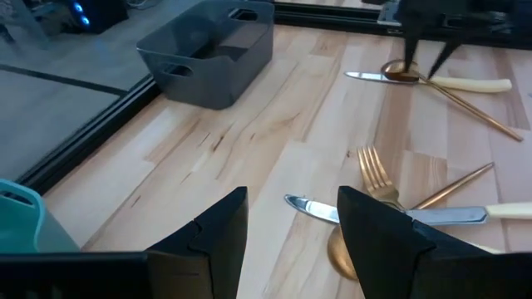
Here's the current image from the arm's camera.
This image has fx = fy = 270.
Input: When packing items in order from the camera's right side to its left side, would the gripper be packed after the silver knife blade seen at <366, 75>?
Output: yes
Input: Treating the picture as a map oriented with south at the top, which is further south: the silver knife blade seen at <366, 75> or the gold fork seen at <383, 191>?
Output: the silver knife blade
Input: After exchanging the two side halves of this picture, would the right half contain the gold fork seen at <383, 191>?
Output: no
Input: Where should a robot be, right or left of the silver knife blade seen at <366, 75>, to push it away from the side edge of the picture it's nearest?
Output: right
